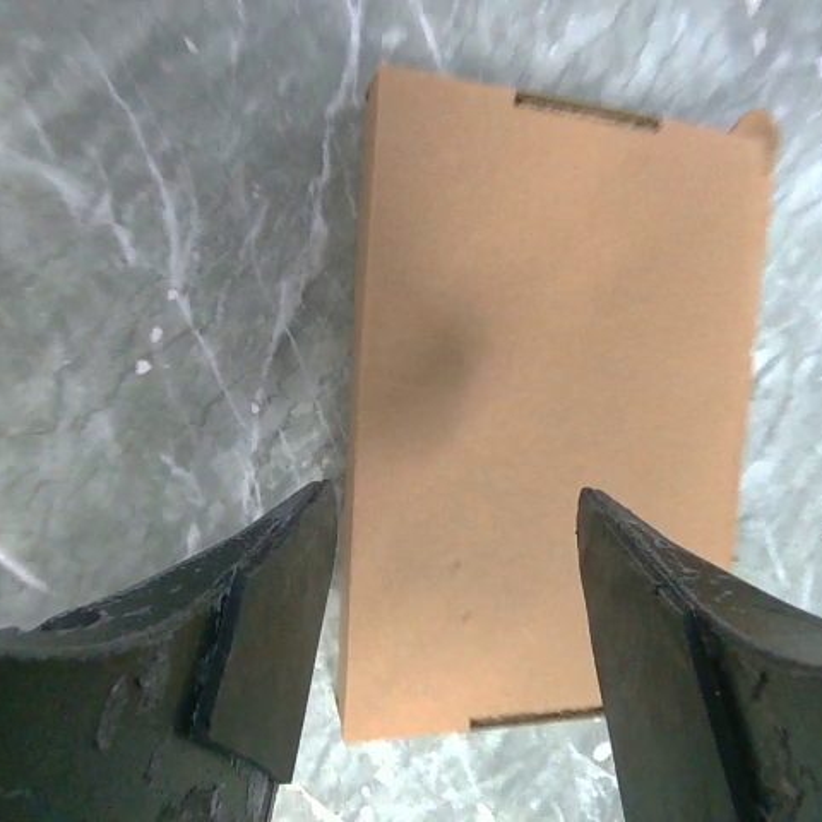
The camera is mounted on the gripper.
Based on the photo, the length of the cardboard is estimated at 20 centimeters.
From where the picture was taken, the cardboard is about 21 centimeters away.
